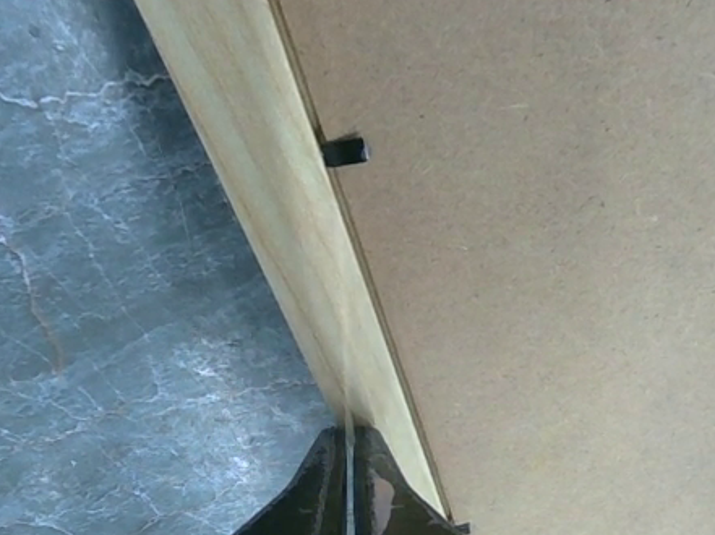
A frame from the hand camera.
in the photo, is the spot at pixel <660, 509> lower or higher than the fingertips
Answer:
In the photo, the spot at pixel <660, 509> appears lower than the fingertips.
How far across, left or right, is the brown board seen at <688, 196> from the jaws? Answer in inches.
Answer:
Close to 2.6 inches right.
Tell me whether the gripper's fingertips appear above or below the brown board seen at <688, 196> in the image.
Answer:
In the image, the gripper's fingertips are below the brown board seen at <688, 196>.
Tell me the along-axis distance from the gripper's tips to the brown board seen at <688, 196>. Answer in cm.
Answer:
Estimated 2.7 centimeters.
